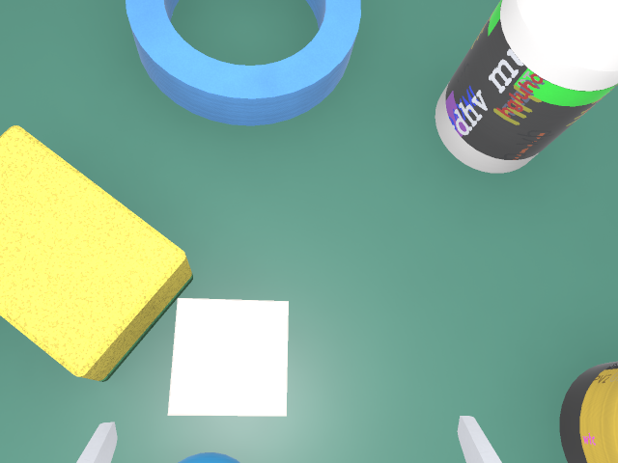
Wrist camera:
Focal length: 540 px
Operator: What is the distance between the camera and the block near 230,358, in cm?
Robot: 18.8 centimetres
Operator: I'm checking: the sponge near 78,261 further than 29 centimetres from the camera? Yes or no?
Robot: no
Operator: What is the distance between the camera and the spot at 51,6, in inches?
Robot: 10.6 inches
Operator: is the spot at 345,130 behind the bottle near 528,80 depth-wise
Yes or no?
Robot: yes
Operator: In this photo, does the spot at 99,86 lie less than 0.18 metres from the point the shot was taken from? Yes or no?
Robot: no
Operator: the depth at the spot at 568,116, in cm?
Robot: 21.8 centimetres
